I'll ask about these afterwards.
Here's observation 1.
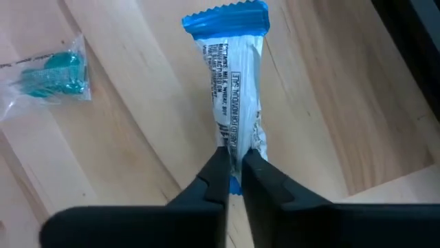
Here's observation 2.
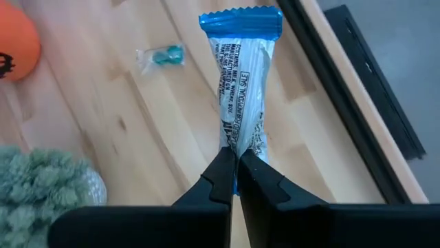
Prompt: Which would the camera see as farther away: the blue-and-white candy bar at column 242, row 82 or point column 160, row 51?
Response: Point column 160, row 51

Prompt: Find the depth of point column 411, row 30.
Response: ~0.98 m

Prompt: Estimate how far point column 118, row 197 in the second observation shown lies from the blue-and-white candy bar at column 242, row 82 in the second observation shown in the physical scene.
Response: ~0.32 m

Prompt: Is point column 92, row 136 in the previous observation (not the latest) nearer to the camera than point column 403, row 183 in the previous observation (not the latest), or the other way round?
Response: Point column 403, row 183 in the previous observation (not the latest)

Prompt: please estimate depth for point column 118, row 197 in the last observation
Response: ~0.34 m

